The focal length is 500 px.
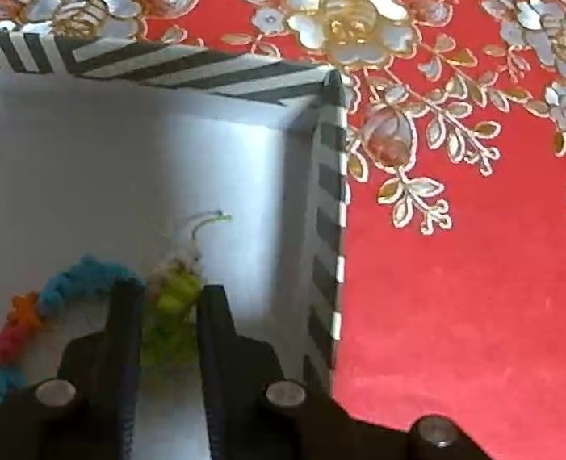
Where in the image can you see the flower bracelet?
[58, 306]

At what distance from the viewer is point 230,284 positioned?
14.4cm

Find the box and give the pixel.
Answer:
[329, 217]

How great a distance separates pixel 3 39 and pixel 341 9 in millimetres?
128

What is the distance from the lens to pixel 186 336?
0.136m

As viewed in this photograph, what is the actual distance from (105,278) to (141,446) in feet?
0.167

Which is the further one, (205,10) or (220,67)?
(205,10)

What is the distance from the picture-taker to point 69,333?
0.134 m

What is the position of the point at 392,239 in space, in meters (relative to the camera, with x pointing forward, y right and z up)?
(0.158, 0.036, -0.003)

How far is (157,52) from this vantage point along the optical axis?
4.98 inches

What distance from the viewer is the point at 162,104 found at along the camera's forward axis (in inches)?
5.95

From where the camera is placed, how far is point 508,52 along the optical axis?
186 mm

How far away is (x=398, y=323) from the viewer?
15.0 cm

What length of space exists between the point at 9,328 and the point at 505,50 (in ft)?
0.699

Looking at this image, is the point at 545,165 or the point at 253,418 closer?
the point at 253,418

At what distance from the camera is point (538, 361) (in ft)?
0.495

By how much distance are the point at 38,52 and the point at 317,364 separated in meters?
0.119

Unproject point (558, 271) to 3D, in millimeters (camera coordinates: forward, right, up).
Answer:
(161, 102, -18)

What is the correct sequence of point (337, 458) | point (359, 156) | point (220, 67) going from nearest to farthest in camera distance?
point (337, 458)
point (220, 67)
point (359, 156)
